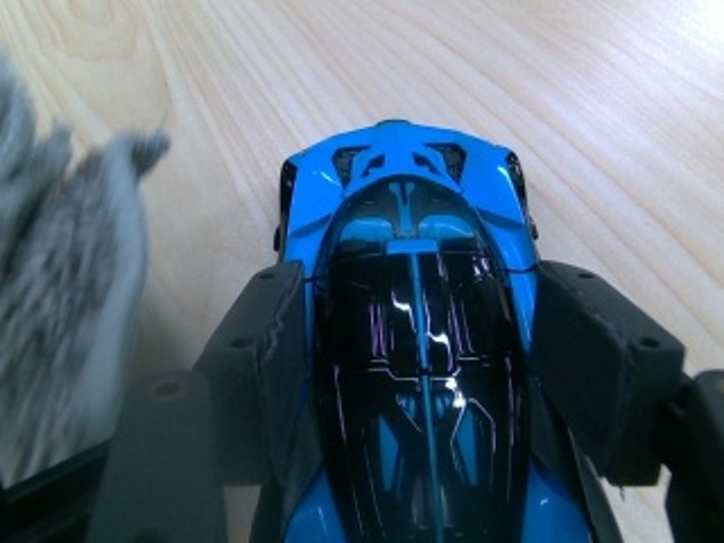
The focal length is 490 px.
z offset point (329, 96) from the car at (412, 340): 0.11 m
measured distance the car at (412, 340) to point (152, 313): 0.09 m
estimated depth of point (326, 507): 0.08 m
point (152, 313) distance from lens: 0.14 m
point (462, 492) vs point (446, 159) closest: point (462, 492)
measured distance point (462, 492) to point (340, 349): 0.03 m
